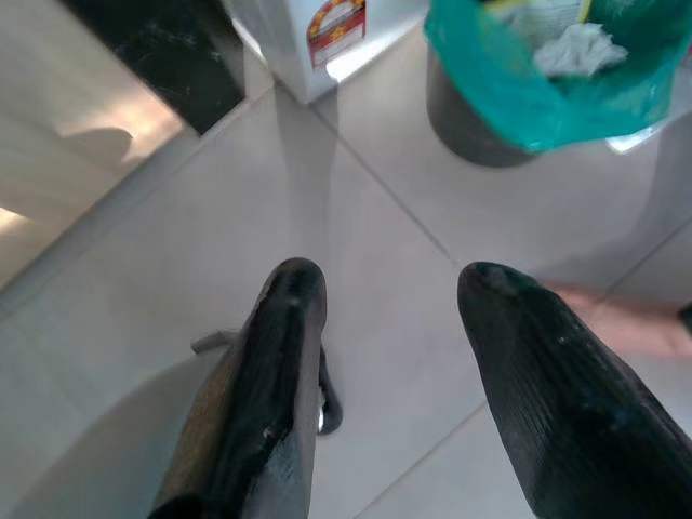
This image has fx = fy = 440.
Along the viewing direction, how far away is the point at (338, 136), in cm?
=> 69.2 cm
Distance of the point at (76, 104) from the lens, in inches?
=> 20.0 in
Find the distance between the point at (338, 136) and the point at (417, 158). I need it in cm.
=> 12.9 cm
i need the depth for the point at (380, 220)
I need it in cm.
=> 67.1 cm
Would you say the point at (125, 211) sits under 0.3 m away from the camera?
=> no
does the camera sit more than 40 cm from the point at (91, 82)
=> yes
